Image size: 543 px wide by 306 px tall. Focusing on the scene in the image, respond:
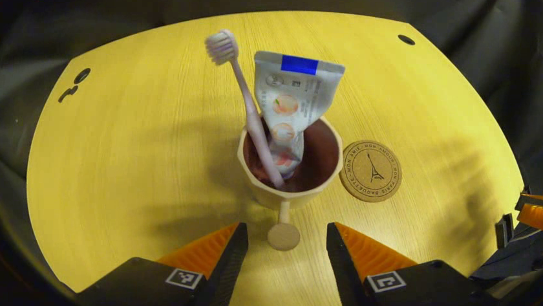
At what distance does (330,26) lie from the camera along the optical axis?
0.38 metres

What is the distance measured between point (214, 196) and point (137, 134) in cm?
15.2

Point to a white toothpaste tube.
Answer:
[292,92]

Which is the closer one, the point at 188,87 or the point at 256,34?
the point at 188,87

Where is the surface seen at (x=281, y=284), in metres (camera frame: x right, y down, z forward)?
(0.006, 0.163, 0.183)

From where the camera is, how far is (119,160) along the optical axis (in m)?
0.23

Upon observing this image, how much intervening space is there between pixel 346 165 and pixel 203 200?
175mm

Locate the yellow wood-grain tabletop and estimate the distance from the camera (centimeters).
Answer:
(136,157), 23.4 centimeters

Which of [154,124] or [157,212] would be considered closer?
[157,212]

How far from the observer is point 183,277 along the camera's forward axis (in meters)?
0.07

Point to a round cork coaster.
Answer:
(371, 171)

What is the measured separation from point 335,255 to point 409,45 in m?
0.57

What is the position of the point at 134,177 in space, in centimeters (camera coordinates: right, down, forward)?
(-17.8, 4.0, 22.3)

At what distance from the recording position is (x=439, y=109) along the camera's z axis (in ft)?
0.97

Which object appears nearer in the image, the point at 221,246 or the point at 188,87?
the point at 221,246

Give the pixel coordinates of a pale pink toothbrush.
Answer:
(248, 99)

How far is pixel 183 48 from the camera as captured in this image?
12.83 inches

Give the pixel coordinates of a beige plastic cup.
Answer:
(290,169)

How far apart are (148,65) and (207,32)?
148mm

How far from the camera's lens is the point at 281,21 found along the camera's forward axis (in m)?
0.38

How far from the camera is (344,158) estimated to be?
0.804 ft

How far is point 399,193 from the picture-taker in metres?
0.23
